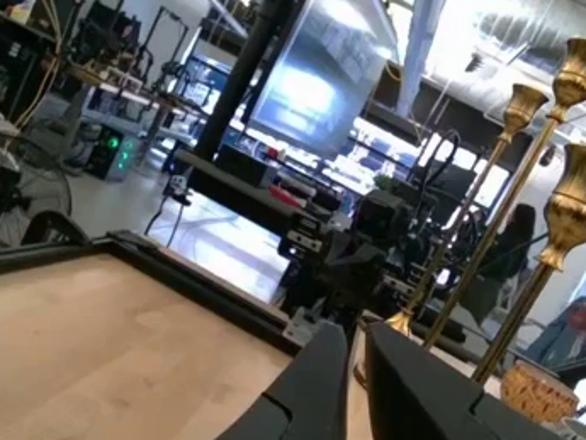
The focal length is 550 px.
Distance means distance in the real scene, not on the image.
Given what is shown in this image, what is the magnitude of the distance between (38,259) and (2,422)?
29.8 centimetres

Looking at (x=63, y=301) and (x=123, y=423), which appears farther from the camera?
(x=63, y=301)

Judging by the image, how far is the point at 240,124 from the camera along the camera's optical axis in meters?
1.18

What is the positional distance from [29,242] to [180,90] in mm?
4132

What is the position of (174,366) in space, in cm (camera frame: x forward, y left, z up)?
(57.0, 12.4, -15.3)

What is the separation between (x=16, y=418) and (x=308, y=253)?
35.7 cm

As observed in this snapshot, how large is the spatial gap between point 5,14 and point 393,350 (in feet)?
12.44

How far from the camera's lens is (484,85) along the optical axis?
476.0 centimetres

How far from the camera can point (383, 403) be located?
0.294ft

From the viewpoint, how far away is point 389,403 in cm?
8.6

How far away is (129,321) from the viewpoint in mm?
615

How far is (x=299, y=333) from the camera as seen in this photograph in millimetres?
788

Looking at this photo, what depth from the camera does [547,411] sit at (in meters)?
0.45

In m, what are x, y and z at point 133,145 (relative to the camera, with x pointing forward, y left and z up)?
(4.203, 1.207, 0.561)

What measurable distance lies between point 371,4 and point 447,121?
3.71m

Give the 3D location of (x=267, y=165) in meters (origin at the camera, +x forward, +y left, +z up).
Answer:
(1.193, 0.055, 0.116)

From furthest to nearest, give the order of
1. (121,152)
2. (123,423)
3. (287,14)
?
(121,152)
(287,14)
(123,423)

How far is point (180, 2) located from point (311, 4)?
3723 millimetres

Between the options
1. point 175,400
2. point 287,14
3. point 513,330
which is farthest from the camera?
point 287,14

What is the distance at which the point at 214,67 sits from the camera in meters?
4.73

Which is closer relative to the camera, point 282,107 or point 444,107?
point 282,107

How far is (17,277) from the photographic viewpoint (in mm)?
590

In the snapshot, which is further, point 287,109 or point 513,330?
point 287,109
